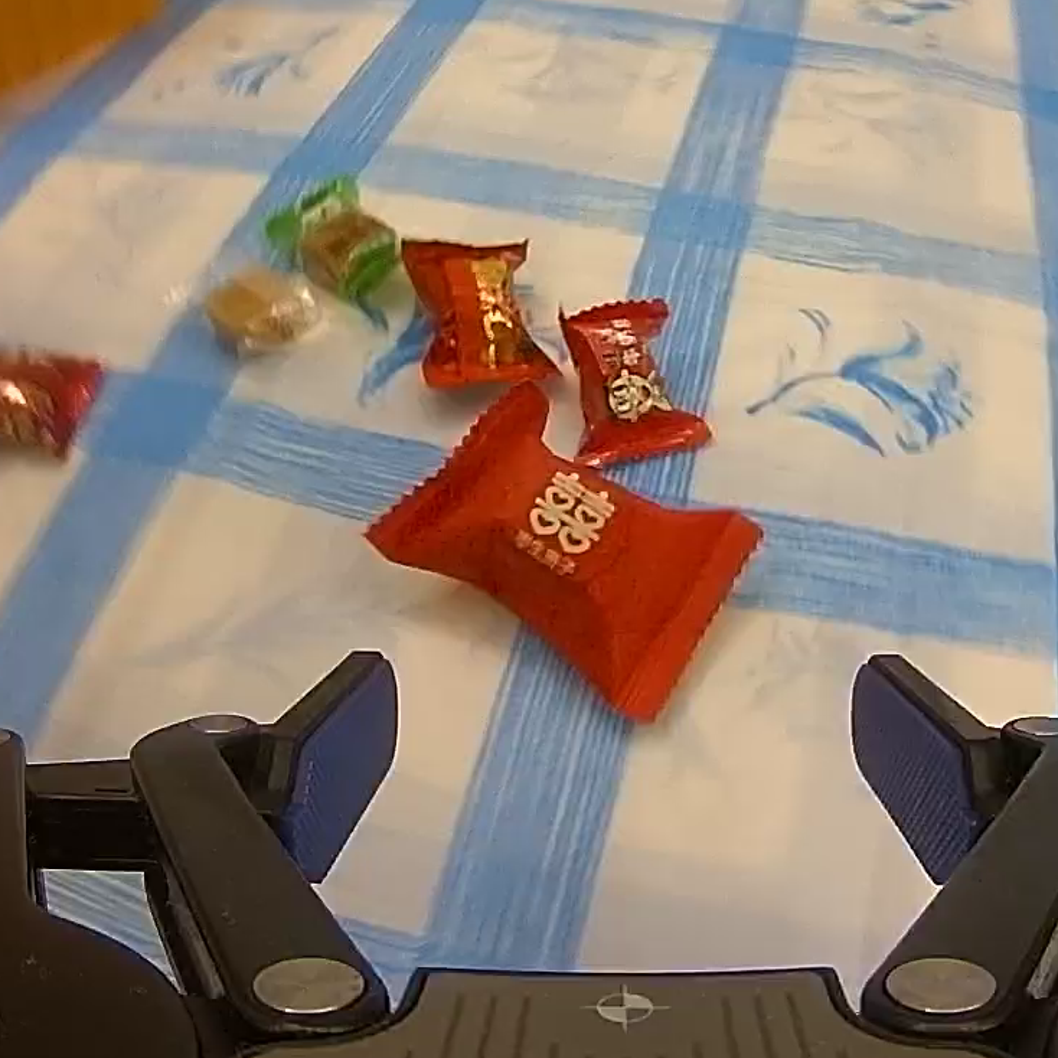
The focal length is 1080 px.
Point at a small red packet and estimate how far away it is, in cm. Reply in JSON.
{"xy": [621, 580], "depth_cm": 20.7}
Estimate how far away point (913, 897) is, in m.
0.18
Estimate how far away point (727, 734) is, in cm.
20.8
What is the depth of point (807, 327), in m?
0.28
